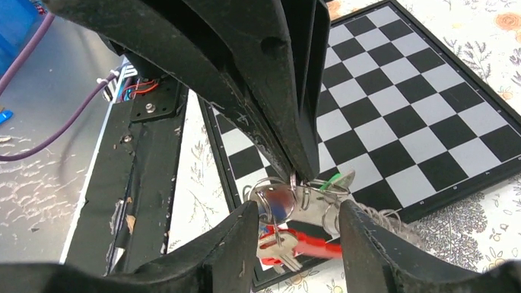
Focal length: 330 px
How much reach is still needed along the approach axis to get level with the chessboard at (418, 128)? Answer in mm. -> 177
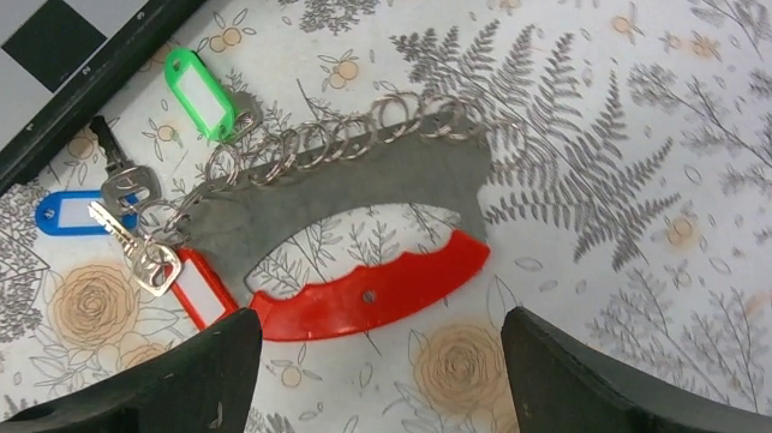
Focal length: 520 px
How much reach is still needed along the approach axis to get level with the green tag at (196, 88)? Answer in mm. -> 138
